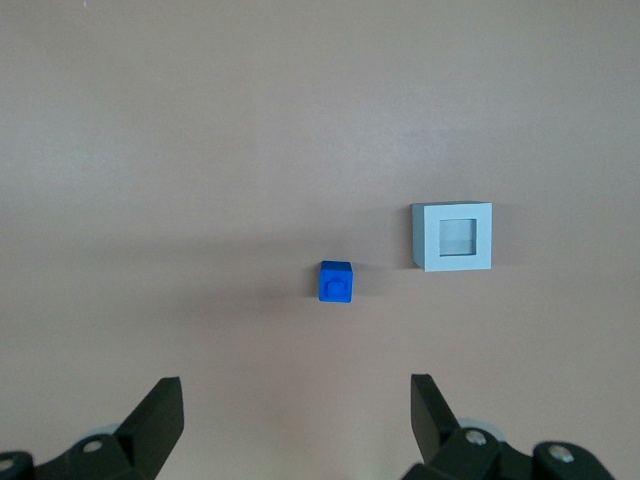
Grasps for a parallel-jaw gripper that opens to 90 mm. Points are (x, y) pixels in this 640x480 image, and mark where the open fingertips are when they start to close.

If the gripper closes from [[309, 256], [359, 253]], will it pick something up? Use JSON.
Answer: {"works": false, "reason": "misses"}

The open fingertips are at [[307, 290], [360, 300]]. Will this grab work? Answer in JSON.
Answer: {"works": true}

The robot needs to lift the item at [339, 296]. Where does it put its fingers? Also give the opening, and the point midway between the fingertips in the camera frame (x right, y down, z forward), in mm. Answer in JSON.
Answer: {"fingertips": [[313, 281], [358, 282]], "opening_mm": 66, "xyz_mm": [17, 60, 562]}

